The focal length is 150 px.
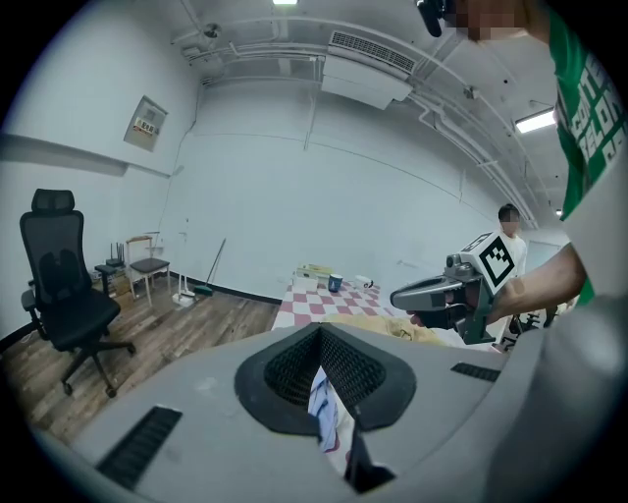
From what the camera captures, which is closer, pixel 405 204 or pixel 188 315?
pixel 188 315

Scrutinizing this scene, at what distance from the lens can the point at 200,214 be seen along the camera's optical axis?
1592mm

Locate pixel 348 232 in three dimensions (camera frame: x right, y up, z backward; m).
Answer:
(0.391, 0.225, -1.793)

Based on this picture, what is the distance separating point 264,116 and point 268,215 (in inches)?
52.46

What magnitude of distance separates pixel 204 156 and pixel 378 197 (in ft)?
7.628

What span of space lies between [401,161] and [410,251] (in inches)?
49.49

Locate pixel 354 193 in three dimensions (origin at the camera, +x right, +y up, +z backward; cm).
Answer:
(46.2, 70.6, -172.6)

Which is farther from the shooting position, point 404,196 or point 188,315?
point 404,196

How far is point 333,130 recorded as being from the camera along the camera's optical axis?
62.24 inches

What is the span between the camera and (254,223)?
5.541 feet

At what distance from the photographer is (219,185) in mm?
1564

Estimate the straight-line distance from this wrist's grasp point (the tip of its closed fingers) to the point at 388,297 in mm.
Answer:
944

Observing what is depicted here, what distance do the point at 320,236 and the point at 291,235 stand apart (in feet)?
1.117

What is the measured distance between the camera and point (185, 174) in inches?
57.86

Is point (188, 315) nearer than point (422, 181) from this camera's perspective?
Yes

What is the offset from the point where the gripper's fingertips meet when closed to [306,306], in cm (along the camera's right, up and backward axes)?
(-5.2, -18.6, -50.9)

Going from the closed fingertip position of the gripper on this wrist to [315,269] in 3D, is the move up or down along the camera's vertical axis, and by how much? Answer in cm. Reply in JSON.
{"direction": "down", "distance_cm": 6.8}

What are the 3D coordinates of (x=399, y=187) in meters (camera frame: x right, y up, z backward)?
(1.112, 0.853, -1.760)

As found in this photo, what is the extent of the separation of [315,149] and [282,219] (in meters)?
0.951

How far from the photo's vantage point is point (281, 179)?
64.32 inches

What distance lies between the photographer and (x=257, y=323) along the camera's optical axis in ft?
4.688

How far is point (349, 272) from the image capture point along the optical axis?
6.153ft

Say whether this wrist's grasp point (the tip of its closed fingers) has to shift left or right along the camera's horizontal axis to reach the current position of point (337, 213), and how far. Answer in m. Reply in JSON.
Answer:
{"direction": "right", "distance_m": 0.234}

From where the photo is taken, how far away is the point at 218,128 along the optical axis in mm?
1419

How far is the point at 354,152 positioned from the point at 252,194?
1.361 metres
